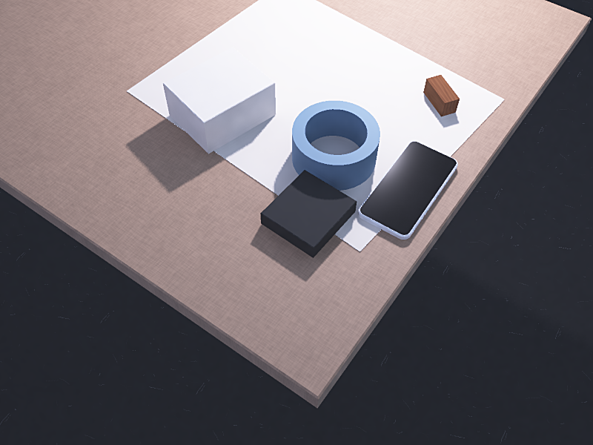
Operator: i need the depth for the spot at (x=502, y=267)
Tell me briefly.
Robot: The range from the camera to the spot at (x=502, y=267) is 179.3 cm.
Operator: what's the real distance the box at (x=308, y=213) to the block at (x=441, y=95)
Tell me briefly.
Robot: The block at (x=441, y=95) lies at a distance from the box at (x=308, y=213) of about 26.2 cm.
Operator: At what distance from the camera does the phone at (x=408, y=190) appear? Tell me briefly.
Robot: Seen from the camera, the phone at (x=408, y=190) lies at a depth of 78.7 cm.
